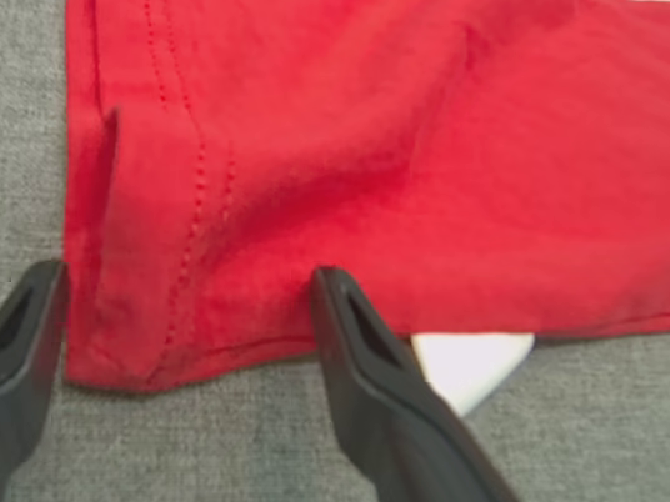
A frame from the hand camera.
[request] Estimate the camera's range to the spot at pixel [343, 492]. Tell me briefly.
[reply] Roughly 107 mm from the viewpoint.
[request] Tell me the distance from the camera to the spot at pixel [423, 311]. Tell me briefly.
[reply] Depth: 129 mm.
[request] Which is more close to camera, the spot at pixel [313, 371] or the spot at pixel [536, 280]? Tell me briefly.
[reply] Going with the spot at pixel [313, 371].
[request] How far apart, point to point, are the spot at pixel [178, 357] and the spot at pixel [293, 184]? Tell me briefly.
[reply] ~41 mm
[request] the spot at pixel [178, 357] or the spot at pixel [293, 184] nearer to camera
Answer in a sentence.
[reply] The spot at pixel [178, 357] sits closer.
